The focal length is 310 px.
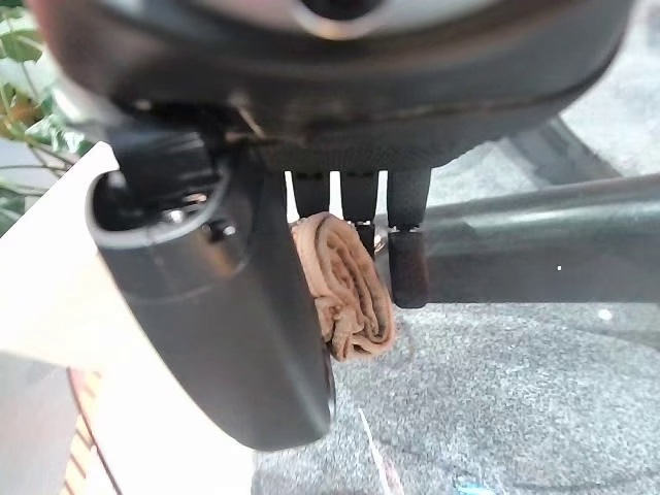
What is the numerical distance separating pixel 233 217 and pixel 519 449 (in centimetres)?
45.9

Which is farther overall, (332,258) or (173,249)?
(332,258)

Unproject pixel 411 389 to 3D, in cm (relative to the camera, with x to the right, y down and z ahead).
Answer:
(11.9, 19.0, 44.9)

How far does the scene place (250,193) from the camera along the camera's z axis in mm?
59

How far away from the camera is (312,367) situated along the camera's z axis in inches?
3.23

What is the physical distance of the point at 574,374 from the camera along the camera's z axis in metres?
0.383

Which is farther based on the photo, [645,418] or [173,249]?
[645,418]

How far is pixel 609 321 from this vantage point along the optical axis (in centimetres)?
39.6

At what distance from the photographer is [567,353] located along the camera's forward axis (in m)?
0.399

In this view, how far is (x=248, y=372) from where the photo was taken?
71mm

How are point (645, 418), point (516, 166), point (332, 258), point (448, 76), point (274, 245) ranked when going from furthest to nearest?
point (516, 166) → point (645, 418) → point (332, 258) → point (274, 245) → point (448, 76)

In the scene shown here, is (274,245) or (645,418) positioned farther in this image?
(645,418)

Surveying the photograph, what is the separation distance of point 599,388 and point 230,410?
462 mm

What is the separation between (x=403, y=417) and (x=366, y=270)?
39.2cm

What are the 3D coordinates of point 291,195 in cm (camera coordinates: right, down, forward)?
(-1.6, -2.5, 12.8)

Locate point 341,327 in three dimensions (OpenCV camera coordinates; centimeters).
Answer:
(0.4, 2.4, 10.7)

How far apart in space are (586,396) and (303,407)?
0.437 metres

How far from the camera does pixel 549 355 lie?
1.335ft

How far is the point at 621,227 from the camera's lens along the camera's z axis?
0.160 metres

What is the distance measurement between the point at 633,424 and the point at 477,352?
0.171 metres

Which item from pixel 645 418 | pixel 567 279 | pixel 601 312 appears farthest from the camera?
pixel 601 312

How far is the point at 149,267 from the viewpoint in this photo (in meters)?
0.054

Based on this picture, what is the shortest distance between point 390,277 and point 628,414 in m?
0.405
